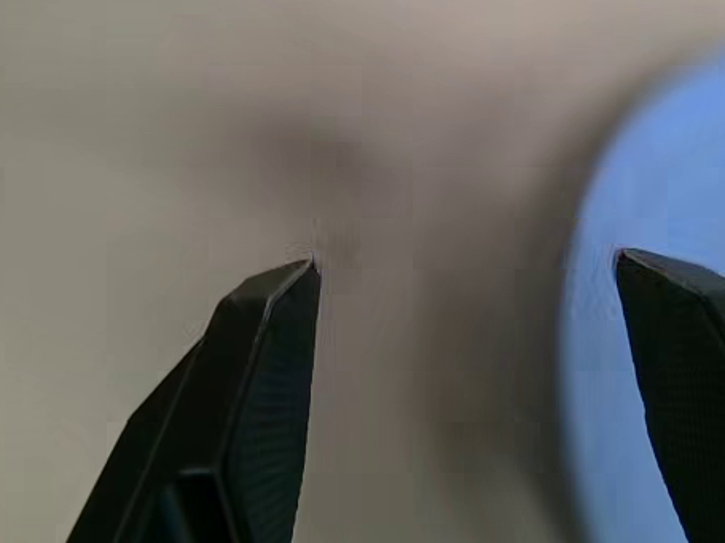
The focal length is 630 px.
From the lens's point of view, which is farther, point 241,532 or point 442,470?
point 442,470

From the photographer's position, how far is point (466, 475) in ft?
0.414

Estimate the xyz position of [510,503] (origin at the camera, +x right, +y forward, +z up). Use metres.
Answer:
(0.030, 0.125, -0.046)

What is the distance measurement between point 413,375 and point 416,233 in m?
0.034

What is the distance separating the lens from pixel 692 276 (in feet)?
0.263

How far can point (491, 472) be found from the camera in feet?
0.417

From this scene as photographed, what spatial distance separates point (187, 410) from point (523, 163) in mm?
118

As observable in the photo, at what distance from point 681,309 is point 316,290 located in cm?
5.2

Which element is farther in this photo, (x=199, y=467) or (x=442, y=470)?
(x=442, y=470)

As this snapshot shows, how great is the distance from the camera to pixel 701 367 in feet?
0.232

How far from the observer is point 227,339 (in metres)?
0.073

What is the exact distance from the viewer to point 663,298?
0.269 ft

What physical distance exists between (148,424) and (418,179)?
0.332 feet

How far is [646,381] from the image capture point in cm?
8.9

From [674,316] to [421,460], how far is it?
0.209 ft

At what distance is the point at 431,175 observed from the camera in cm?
15.4

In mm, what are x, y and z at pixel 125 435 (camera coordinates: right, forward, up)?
(-24, 67, -17)

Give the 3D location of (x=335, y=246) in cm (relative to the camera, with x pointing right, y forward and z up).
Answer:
(-0.6, 14.3, 0.6)

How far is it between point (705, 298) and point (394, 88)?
10.8 centimetres

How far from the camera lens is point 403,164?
15.4 centimetres
